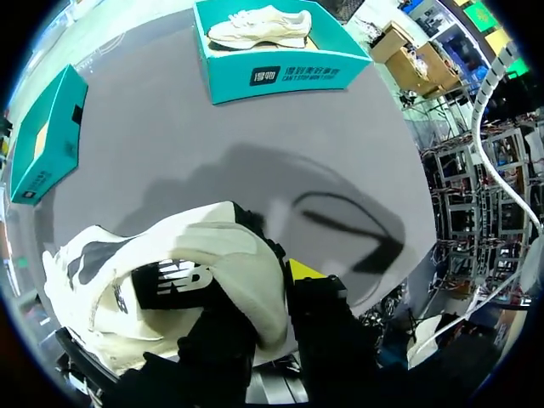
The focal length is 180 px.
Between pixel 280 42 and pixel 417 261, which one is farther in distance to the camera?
pixel 417 261

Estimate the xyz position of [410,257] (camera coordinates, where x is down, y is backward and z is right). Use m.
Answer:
(0.204, -0.442, 0.442)

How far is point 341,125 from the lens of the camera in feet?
1.351

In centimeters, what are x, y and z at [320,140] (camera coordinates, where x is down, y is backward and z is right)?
(-12.5, -39.0, 10.0)

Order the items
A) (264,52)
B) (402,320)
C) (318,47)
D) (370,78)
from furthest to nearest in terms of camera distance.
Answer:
(402,320)
(370,78)
(318,47)
(264,52)

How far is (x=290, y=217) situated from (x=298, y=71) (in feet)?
0.994

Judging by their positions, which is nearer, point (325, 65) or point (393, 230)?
point (325, 65)

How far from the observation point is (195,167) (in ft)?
1.052

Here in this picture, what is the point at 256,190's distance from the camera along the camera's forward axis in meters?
0.345

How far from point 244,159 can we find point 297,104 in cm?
18.8

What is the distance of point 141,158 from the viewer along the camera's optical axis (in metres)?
0.293

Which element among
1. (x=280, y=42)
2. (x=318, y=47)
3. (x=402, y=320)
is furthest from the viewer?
(x=402, y=320)

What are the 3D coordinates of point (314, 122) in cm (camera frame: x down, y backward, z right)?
(-17.0, -39.2, 8.9)

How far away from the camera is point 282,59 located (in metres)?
0.259

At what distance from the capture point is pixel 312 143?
0.385 m

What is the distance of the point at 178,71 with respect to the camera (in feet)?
1.062

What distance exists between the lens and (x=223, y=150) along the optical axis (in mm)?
337

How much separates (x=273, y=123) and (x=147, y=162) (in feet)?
0.917

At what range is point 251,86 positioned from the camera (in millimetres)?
318

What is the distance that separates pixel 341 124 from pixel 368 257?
0.343 meters

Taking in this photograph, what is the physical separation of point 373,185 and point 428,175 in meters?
2.032

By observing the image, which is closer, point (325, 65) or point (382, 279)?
point (325, 65)

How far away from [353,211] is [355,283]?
0.183 meters
